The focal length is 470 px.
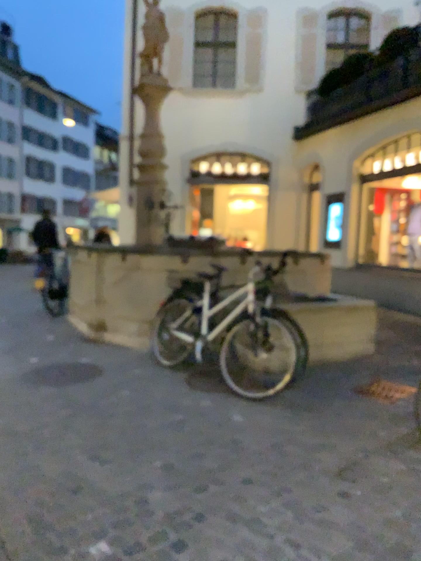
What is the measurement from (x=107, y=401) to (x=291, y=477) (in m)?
1.61

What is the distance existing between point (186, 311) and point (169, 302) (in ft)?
1.23

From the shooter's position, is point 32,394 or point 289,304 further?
point 289,304

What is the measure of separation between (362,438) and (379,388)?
3.18 feet

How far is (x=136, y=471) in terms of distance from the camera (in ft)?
8.43

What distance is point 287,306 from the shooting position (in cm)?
466

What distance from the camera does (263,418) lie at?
10.8 feet

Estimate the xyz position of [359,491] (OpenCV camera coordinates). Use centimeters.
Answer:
(76, 109, 240)

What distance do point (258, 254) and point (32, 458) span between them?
8.02ft

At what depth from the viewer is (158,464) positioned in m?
2.64

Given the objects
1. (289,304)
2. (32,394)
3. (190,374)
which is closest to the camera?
(32,394)

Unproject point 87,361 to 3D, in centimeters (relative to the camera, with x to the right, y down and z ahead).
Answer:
(-120, 86, 468)

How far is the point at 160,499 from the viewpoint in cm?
232

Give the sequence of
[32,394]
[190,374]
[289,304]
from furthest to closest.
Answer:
[289,304]
[190,374]
[32,394]

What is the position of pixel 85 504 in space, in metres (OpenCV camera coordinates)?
(-0.60, 1.10, 2.28)

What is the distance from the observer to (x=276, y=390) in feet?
12.0

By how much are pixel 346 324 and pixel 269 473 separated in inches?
100

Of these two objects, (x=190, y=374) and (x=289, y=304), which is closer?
(x=190, y=374)

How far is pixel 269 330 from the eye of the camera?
384cm

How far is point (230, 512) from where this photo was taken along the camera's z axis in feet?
7.26

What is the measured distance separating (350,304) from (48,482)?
3372mm

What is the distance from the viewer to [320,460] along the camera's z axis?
2.70m
